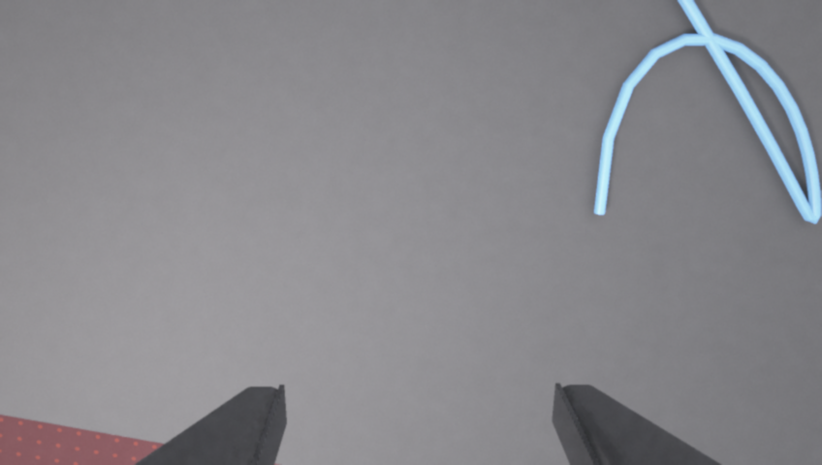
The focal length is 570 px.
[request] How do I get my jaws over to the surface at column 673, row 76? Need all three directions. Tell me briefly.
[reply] Head 9.2 centimeters right, 4.6 centimeters up and 12.5 centimeters forward.
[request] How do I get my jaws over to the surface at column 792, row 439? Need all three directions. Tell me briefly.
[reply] Head 16.5 centimeters right, 10.5 centimeters down and 12.5 centimeters forward.
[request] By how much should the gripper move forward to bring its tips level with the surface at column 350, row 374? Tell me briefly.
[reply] 12.1 centimeters in the pointing direction.
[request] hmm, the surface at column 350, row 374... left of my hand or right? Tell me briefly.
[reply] Left!
